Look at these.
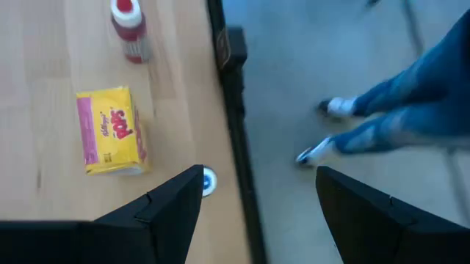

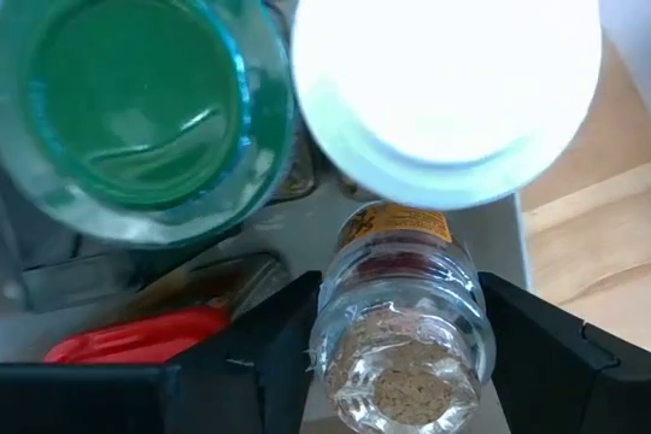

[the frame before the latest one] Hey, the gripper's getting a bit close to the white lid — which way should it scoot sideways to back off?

right

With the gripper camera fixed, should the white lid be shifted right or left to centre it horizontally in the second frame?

left

